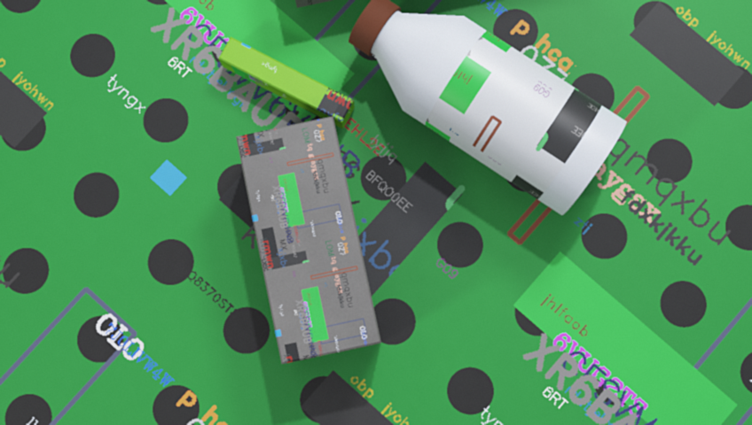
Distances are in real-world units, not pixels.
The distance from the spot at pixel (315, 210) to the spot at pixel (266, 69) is 9.0 centimeters.
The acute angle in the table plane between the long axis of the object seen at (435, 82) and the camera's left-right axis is 34 degrees.
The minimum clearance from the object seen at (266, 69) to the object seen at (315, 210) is 0.5 centimeters.
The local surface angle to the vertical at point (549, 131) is 82 degrees.
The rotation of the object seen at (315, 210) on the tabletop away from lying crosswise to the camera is 78 degrees.
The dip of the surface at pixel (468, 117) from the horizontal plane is 40 degrees.
